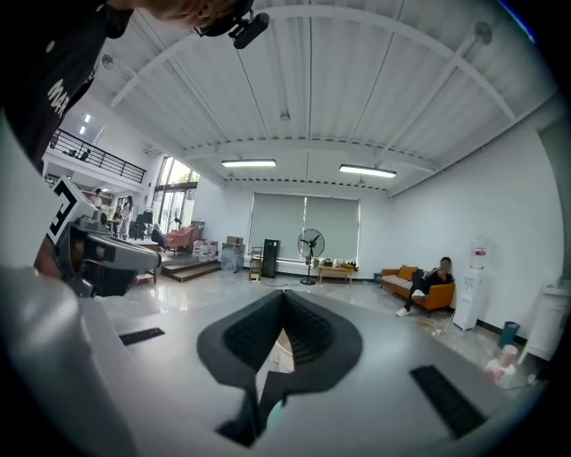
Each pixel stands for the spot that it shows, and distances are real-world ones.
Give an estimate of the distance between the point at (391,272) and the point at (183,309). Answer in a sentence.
I'd say 4.23 m.
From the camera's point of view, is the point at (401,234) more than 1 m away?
Yes
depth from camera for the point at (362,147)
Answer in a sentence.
I'd estimate 1.95 m.
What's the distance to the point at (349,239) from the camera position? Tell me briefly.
Roughly 3.77 m from the viewpoint.
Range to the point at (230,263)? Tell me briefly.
Close to 3.41 m.
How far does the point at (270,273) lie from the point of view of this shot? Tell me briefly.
3.41 m, roughly.
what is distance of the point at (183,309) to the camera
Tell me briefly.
About 1.28 m from the camera.
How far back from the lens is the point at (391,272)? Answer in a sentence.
I'd estimate 2.82 m.
